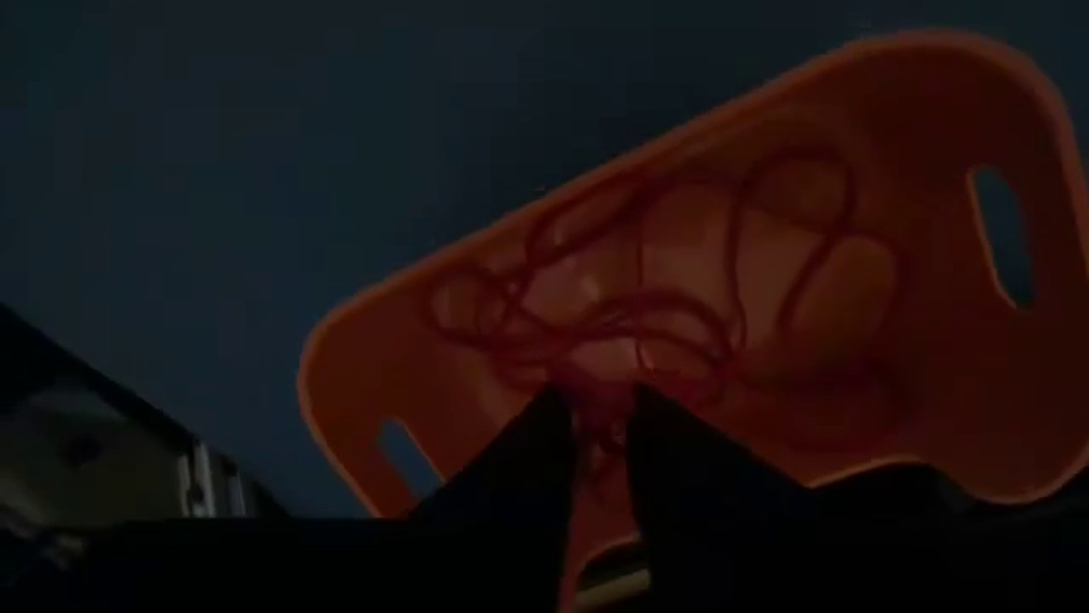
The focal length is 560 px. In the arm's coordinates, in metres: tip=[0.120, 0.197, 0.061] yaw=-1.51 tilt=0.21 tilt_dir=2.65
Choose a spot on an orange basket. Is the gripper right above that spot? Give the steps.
Orange basket: pixel (928, 108)
Spot straight below the gripper: (608, 276)
Gap right in the picture ≈ 0.058 m
Gap up in the picture ≈ 0.052 m
Picture right, in the arm's axes = (cos(yaw), sin(yaw)) = (cos(-1.51), sin(-1.51)) = (0.061, -0.998)
Picture up, in the arm's axes = (-sin(yaw), cos(yaw)) = (0.998, 0.061)
Move = gap right · picture right + gap up · picture up = 0.058 · (0.061, -0.998) + 0.052 · (0.998, 0.061) = (0.055, -0.055) m
New position = tip + move = (0.120, 0.197) + (0.055, -0.055) = (0.175, 0.142) m
Distance to move = √(0.055² + (-0.055)²) = 0.078 m
Lined up (within 0.02 m)? 0.078 ≥ 0.02, so no
